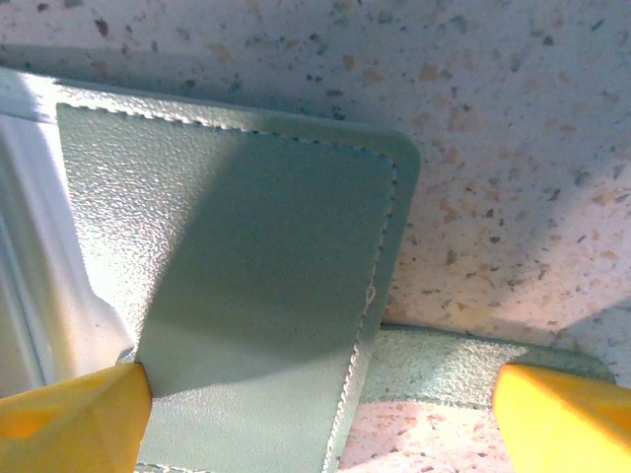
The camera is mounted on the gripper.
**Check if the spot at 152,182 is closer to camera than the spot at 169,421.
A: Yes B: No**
A

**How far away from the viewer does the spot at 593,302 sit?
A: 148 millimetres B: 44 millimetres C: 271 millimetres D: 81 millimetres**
D

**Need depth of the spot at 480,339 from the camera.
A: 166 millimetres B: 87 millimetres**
B

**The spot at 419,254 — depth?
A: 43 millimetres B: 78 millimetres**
B

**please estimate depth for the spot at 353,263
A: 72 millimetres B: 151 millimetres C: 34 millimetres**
A

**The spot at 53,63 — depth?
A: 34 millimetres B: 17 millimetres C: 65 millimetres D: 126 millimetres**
C

